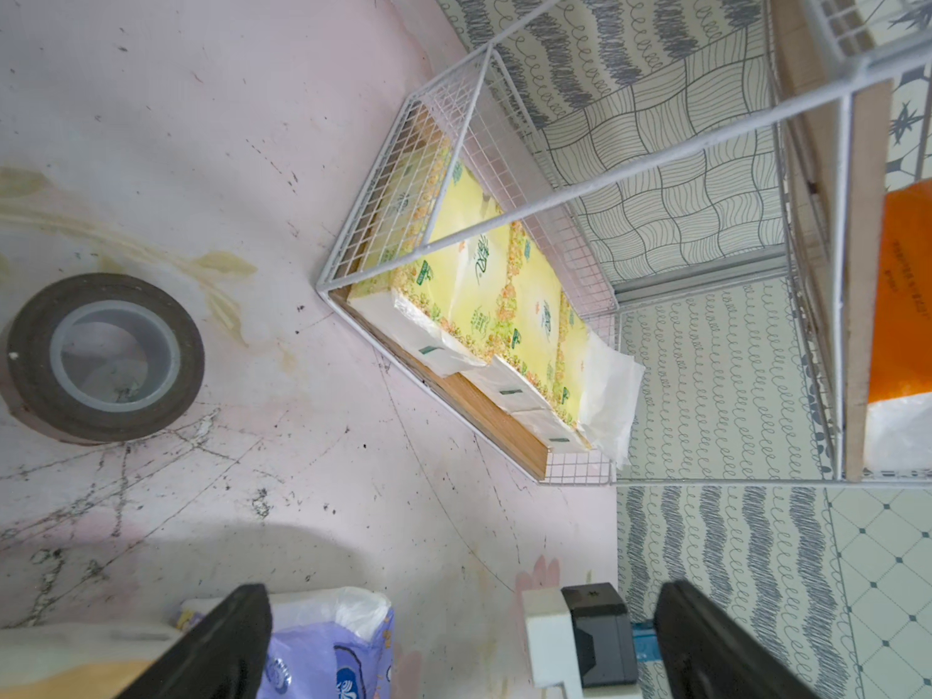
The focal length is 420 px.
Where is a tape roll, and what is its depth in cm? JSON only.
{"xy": [100, 347], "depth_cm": 15.2}
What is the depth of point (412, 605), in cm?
28.6
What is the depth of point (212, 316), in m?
0.20
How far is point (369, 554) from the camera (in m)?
0.26
